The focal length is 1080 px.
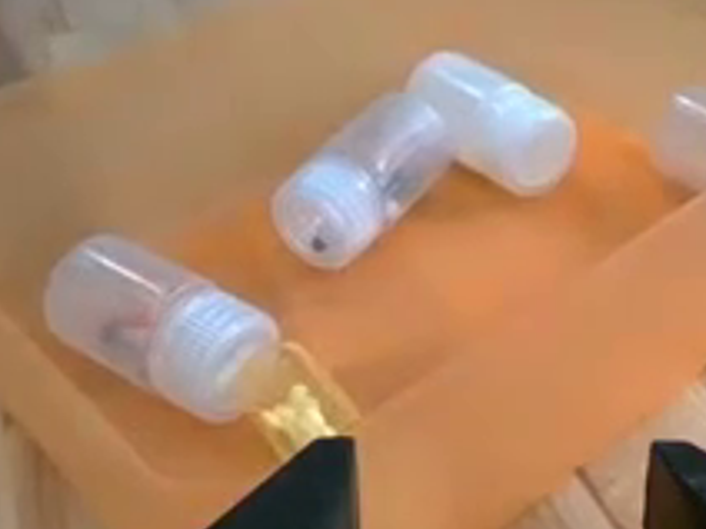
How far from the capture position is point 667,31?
0.359m

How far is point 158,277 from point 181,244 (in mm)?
74

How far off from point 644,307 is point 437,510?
0.068 metres

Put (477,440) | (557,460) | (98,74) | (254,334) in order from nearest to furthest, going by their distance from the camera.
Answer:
(477,440) → (557,460) → (254,334) → (98,74)

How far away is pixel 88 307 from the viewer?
0.296 m

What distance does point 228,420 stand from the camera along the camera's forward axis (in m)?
0.286

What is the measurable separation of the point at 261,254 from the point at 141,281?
2.74 inches

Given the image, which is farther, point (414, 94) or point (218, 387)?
point (414, 94)

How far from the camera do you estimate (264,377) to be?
0.916 ft

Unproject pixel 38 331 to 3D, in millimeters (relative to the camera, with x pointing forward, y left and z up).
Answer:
(335, 96, -21)

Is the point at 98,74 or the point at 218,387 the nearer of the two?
the point at 218,387

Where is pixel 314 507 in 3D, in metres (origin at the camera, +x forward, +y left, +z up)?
(0.088, 0.003, -0.020)

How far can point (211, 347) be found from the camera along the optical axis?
275mm

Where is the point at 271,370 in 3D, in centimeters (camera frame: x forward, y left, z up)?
(28.1, 2.1, -2.8)

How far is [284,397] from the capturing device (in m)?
0.282

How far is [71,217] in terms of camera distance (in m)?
0.350

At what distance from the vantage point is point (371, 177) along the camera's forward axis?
340 mm

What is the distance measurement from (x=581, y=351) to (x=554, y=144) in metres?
0.129

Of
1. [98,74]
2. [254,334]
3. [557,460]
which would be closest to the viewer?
[557,460]

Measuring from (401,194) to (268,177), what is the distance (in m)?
0.062

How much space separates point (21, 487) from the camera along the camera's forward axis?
280mm

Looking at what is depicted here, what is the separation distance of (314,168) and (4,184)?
9.3cm

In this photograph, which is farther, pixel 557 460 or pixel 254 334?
pixel 254 334
